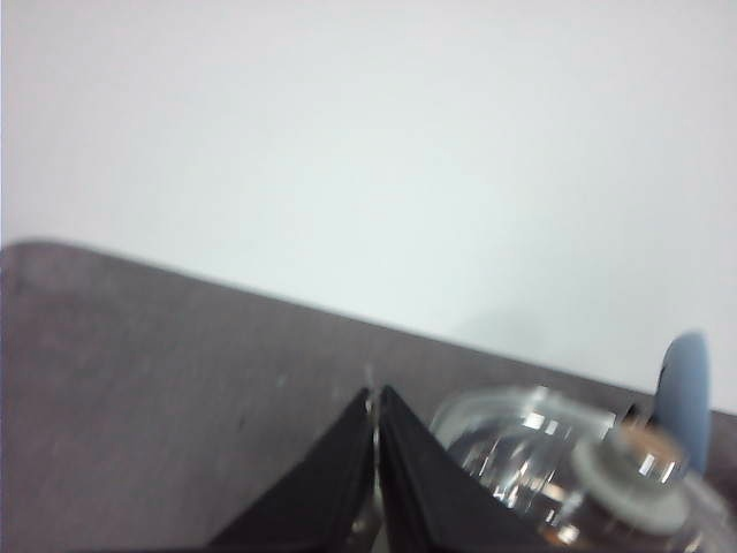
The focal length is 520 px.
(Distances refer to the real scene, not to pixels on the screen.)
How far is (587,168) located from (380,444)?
27.84 inches

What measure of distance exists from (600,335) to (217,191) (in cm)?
62.5

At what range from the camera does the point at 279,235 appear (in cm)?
73.9

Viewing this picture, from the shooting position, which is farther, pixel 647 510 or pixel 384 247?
pixel 384 247

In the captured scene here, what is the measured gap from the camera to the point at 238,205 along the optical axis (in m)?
0.719

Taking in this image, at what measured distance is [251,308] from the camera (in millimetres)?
744

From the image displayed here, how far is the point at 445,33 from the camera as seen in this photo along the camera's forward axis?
64.9 centimetres

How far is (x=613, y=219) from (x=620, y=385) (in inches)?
11.99

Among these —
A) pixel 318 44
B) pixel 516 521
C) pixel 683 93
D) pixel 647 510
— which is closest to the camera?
pixel 516 521

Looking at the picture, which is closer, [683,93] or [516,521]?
[516,521]

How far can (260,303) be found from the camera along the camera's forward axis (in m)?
0.764

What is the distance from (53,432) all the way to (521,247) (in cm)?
60.6

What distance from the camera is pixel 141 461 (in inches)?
17.25

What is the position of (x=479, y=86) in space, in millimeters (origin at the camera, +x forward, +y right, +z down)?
(675, 124, -243)

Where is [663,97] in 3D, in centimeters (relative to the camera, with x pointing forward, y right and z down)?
(69.3, 36.9, -23.5)

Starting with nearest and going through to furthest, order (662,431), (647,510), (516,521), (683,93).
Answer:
(516,521)
(647,510)
(662,431)
(683,93)

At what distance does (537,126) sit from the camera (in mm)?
699

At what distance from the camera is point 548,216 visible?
75.1 centimetres

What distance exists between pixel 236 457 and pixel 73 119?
0.481 m

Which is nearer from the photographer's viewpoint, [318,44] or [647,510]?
[647,510]

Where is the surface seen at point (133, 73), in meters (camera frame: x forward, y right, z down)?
(0.644, -0.306, -0.248)

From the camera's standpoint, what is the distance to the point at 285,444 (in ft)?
1.675

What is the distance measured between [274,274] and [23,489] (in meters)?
0.426
